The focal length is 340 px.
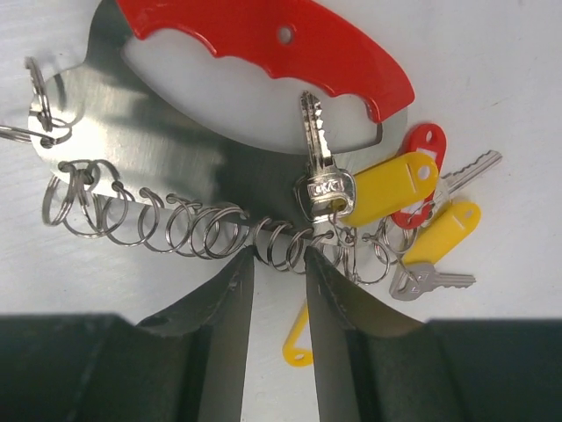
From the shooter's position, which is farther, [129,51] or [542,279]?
[542,279]

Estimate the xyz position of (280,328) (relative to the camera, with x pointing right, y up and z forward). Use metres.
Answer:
(-0.001, -0.056, 0.172)

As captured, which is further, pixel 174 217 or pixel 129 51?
pixel 174 217

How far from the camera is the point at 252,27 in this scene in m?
0.117

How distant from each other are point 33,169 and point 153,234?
47 mm

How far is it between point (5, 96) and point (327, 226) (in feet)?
0.413

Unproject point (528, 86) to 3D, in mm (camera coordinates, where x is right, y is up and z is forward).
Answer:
(115, 60, 158)

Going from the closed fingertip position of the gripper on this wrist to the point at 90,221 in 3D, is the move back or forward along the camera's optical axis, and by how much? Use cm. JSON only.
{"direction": "back", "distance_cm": 1.8}

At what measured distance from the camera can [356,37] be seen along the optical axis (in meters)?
0.126

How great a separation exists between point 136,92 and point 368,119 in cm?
9.1

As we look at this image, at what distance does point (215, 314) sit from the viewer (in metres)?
0.078

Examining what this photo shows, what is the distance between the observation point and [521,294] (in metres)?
0.210

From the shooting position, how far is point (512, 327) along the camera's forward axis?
0.109 ft

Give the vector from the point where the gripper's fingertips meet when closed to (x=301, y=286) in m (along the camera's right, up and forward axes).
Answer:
(0.011, -0.017, 0.017)

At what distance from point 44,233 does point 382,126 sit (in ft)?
0.466

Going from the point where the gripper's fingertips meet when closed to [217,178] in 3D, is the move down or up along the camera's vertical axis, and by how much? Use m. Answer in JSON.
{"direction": "up", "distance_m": 0.032}

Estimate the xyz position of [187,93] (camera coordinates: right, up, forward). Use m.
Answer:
(-0.035, 0.045, 0.125)

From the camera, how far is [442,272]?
0.187 meters

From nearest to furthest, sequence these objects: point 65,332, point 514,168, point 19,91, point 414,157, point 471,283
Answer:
point 65,332 → point 19,91 → point 414,157 → point 514,168 → point 471,283

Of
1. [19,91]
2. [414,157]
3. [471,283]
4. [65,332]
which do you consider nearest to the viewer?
[65,332]

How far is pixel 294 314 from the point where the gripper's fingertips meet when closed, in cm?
3.9

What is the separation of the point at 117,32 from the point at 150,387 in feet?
0.367

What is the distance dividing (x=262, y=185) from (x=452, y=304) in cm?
13.6

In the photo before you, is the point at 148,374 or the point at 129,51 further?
the point at 129,51

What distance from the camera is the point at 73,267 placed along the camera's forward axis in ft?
0.446

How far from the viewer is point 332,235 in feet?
0.509

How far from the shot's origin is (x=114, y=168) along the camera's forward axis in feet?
0.412
